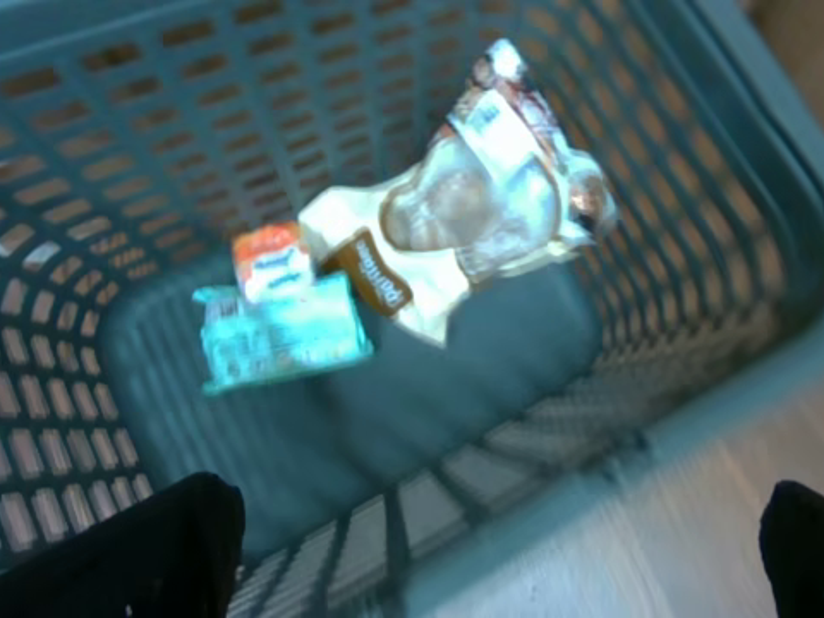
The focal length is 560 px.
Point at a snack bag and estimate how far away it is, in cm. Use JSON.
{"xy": [490, 212], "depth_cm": 40.0}
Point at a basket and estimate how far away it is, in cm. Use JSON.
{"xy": [155, 119], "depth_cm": 30.0}
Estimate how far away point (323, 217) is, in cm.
43.7
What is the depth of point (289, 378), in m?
0.43
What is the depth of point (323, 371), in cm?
43.8
